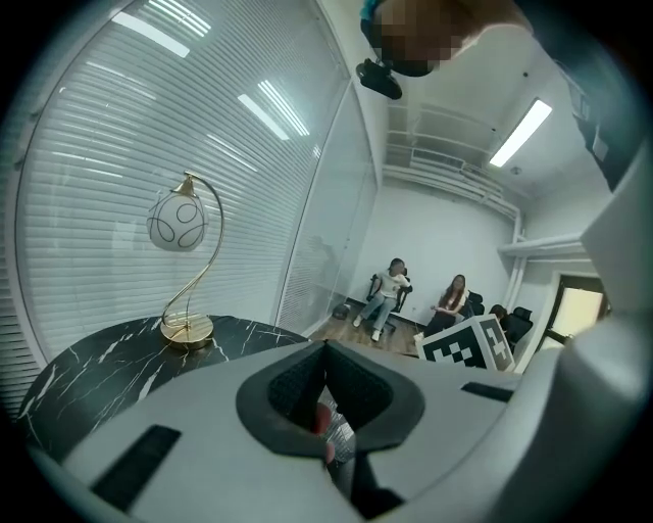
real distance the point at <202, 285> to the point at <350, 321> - 2.1 m
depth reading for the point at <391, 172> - 2.5 m
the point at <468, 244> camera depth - 2.2 m
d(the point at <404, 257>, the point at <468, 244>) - 1.3 m
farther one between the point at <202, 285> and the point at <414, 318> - the point at <414, 318>
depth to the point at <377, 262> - 2.8 m
